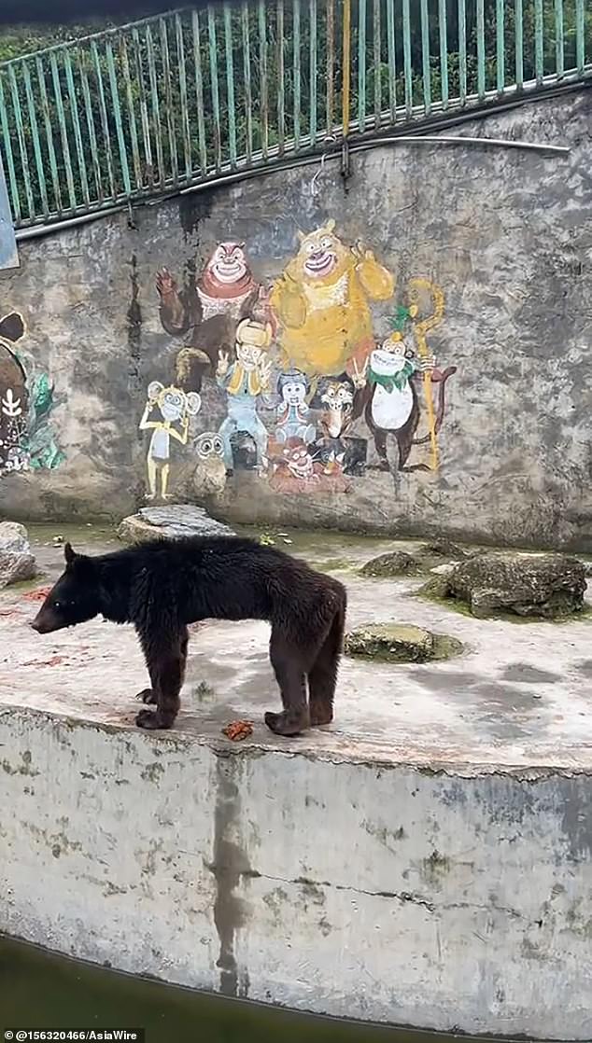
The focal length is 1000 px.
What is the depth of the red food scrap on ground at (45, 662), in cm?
583.6
